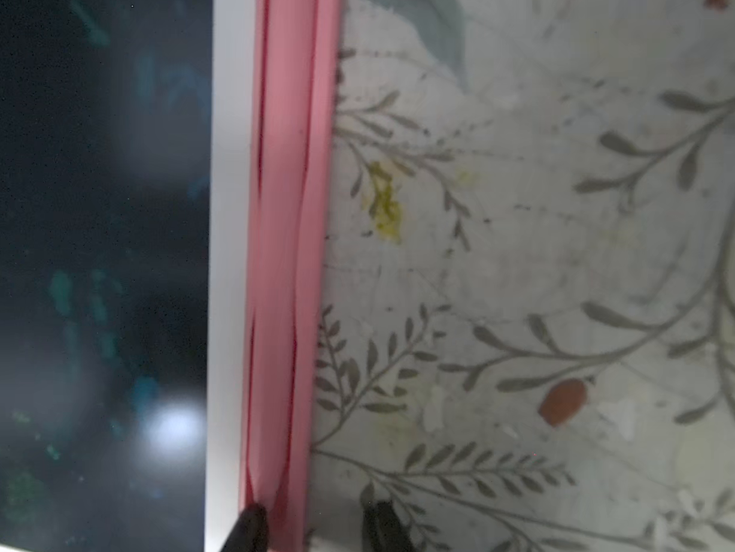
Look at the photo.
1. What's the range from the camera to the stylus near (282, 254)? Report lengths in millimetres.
84 millimetres
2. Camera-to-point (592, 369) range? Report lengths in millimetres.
86 millimetres
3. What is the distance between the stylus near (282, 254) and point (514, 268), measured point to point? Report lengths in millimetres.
47 millimetres
